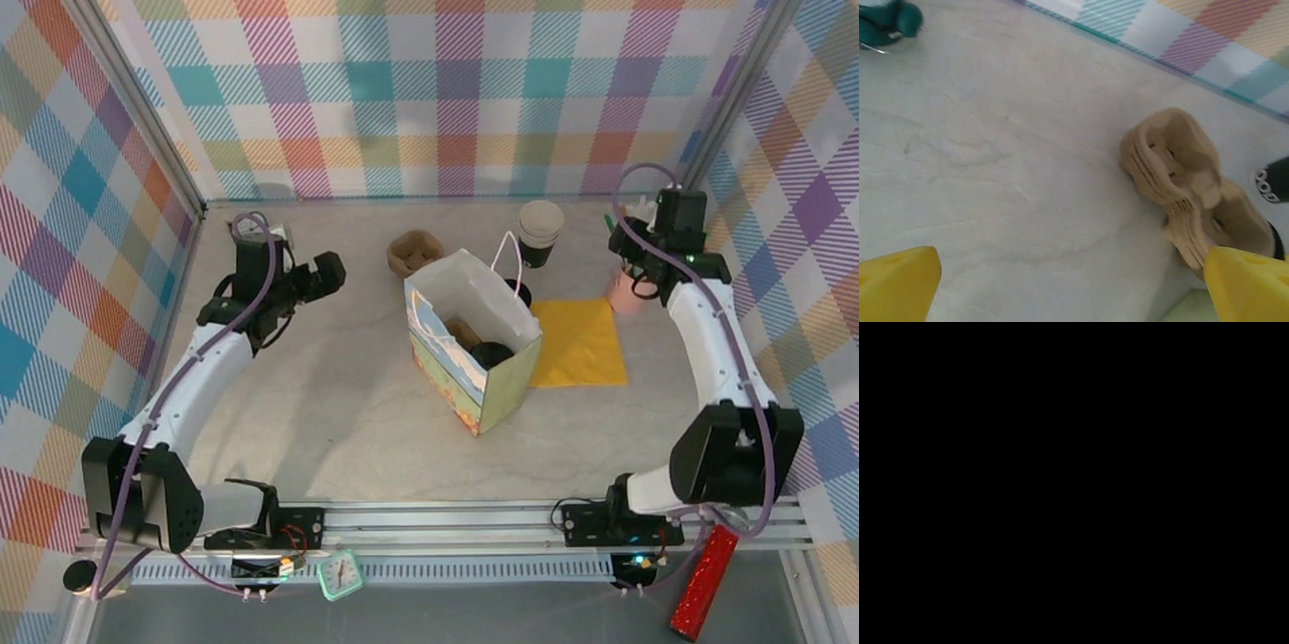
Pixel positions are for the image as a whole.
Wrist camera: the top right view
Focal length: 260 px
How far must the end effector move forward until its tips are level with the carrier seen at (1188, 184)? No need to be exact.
Around 0.19 metres to go.

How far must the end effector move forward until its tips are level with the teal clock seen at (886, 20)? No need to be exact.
Around 0.24 metres to go.

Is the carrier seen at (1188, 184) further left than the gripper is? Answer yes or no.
No

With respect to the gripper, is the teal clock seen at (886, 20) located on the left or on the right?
Left, judging by the image.

